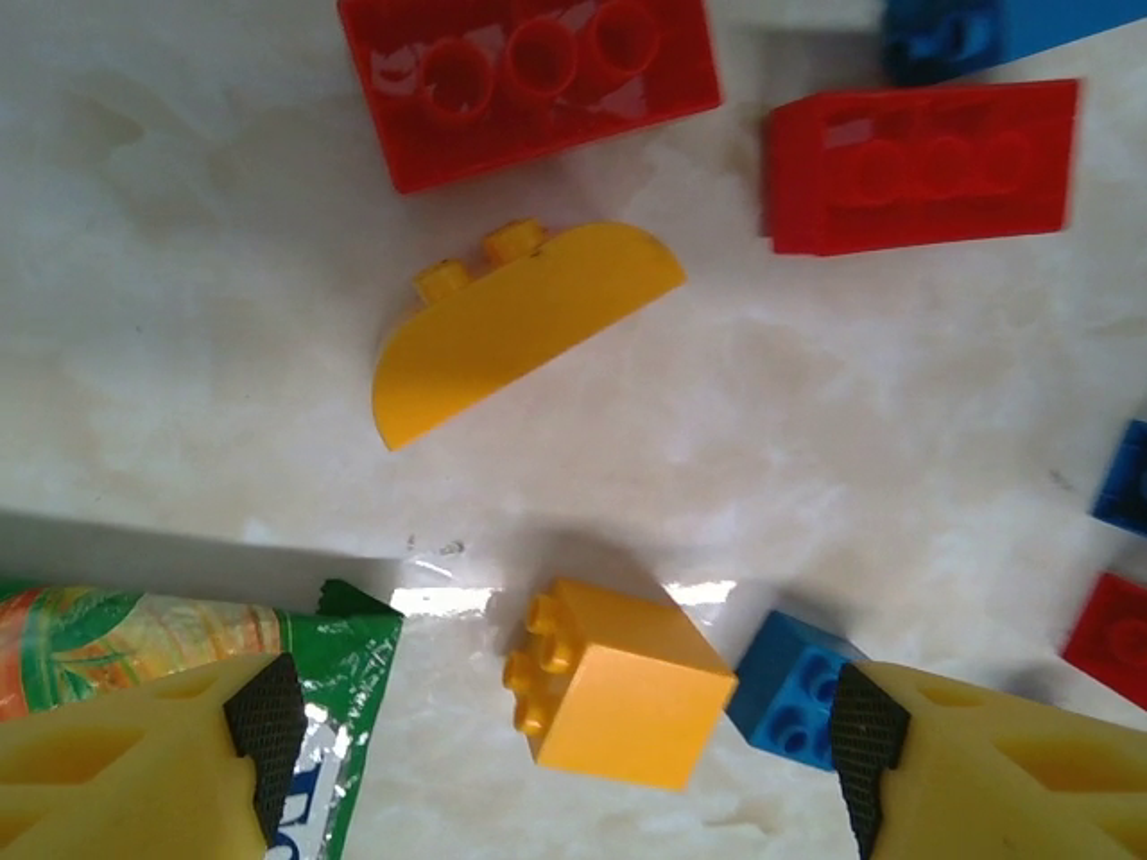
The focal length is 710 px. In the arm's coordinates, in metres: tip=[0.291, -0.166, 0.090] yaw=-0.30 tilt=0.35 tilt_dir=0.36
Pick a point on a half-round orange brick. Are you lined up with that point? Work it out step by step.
Half-round orange brick: pixel (509, 341)
Where the gripper would land: (476, 504)
Gap right in the picture ≈ 0.002 m
Gap up in the picture ≈ 0.041 m
Picture right, in the arm's axes = (cos(yaw), sin(yaw)) = (cos(-0.30), sin(-0.30)) = (0.955, -0.296)
Picture up, in the arm's axes = (-sin(yaw), cos(yaw)) = (0.296, 0.955)
Move = gap right * picture right + gap up * picture up = 0.002 * (0.955, -0.296) + 0.041 * (0.296, 0.955) = (0.014, 0.039) m
New position = tip + move = (0.291, -0.166) + (0.014, 0.039) = (0.305, -0.127) m
Distance to move = sqrt(0.014^2 + 0.039^2) = 0.041 m
Lined up (within 0.02 m)? 0.041 >= 0.02, so no
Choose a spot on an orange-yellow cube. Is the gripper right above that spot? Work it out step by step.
Orange-yellow cube: pixel (619, 690)
Where the gripper would land: (476, 504)
Gap right in the picture ≈ 0.025 m
Gap up in the picture ≈ -0.034 m
Picture right, in the arm's axes = (cos(yaw), sin(yaw)) = (cos(-0.30), sin(-0.30)) = (0.955, -0.296)
Picture up, in the arm's axes = (-sin(yaw), cos(yaw)) = (0.296, 0.955)
Move = gap right * picture right + gap up * picture up = 0.025 * (0.955, -0.296) + (-0.034) * (0.296, 0.955) = (0.014, -0.040) m
New position = tip + move = (0.291, -0.166) + (0.014, -0.040) = (0.305, -0.206) m
Distance to move = sqrt(0.014^2 + (-0.040)^2) = 0.042 m
Lined up (within 0.02 m)? 0.042 >= 0.02, so no
